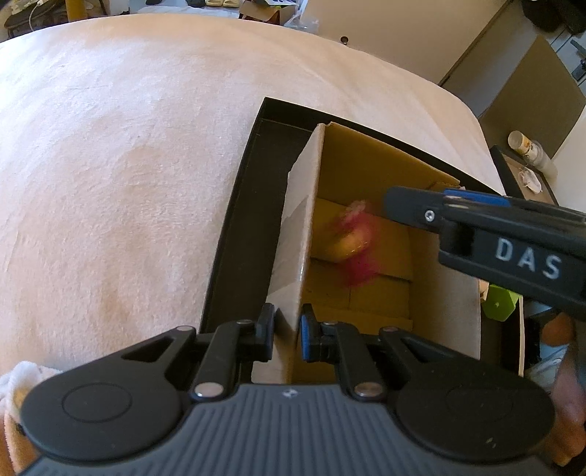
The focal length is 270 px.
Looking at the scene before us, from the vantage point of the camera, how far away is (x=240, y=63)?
347 millimetres

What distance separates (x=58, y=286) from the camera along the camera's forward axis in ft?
0.581

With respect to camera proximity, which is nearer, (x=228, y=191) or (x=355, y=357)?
(x=355, y=357)

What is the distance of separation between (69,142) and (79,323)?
8.49 inches

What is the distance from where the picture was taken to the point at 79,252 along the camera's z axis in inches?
7.64

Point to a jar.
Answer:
(527, 146)

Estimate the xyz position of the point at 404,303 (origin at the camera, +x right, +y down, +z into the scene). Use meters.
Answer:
(0.109, 0.056, 0.240)

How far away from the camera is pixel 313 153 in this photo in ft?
0.587

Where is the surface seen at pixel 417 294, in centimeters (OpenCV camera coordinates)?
(12.0, 4.7, 23.4)

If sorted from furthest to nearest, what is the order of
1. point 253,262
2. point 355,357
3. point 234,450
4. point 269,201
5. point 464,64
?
point 464,64
point 269,201
point 253,262
point 355,357
point 234,450

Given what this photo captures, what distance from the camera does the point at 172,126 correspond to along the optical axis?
0.272 m

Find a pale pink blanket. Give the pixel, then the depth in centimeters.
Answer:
(128, 165), 23.9 centimeters

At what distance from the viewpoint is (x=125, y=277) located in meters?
0.201

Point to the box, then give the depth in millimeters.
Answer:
(351, 160), 216 millimeters

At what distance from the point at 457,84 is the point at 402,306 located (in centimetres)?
155.7

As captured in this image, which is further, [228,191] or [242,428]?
[228,191]

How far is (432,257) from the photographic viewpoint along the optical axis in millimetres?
227

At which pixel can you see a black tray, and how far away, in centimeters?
(242, 234), 24.3 centimeters

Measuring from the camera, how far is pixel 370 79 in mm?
415

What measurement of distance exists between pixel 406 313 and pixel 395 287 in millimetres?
28

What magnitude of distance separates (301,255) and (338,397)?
9.2 cm
